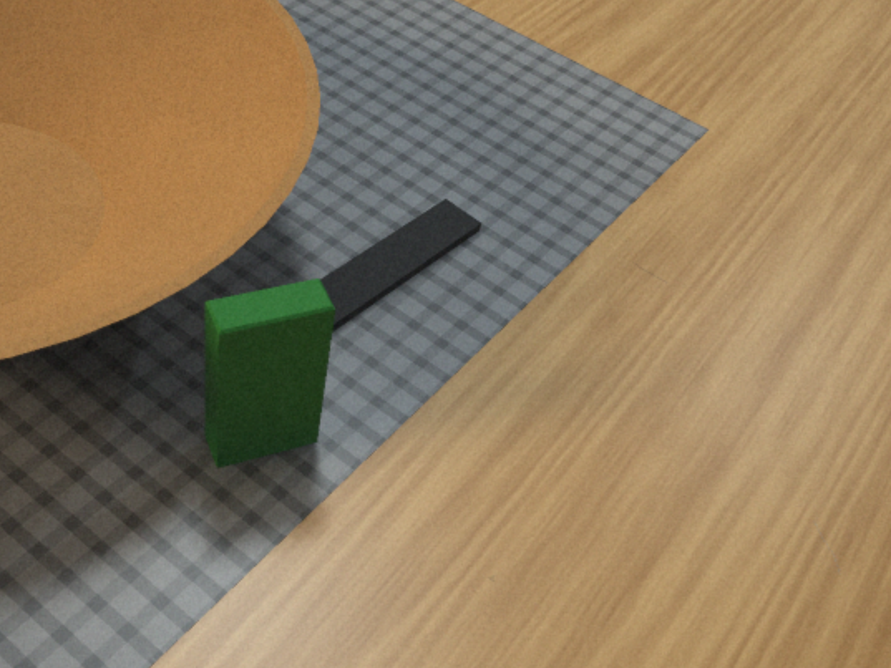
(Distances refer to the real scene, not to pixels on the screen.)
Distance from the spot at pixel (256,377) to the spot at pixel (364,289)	8.8 centimeters
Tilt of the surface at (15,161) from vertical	90 degrees
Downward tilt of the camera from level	47 degrees
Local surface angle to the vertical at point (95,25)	51 degrees
